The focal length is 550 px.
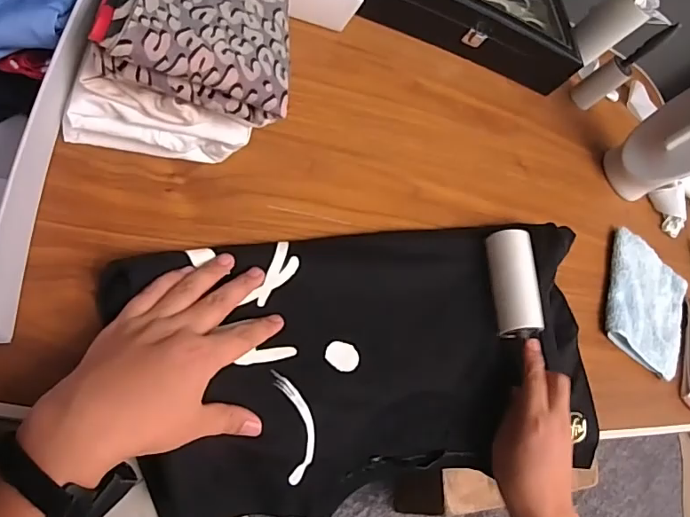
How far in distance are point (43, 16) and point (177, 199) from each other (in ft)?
0.63

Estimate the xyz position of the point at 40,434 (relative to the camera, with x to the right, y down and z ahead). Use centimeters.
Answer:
(-17.3, 9.6, 26.2)

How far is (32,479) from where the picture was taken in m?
0.25

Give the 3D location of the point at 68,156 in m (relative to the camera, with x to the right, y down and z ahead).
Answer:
(-0.232, -0.088, 0.412)

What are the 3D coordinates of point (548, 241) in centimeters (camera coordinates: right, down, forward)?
(21.9, -2.0, 56.1)

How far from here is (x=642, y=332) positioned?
64.1 centimetres

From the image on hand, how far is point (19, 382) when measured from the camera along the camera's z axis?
0.33 metres

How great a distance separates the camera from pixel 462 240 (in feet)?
1.80

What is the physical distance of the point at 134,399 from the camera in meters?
0.30

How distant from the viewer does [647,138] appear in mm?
685

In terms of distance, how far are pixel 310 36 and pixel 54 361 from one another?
440 mm

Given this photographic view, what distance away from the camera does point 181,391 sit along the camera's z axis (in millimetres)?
324

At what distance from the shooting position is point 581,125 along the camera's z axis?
0.78m

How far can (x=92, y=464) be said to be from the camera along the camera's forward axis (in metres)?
0.27

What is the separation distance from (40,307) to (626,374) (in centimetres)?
64.9
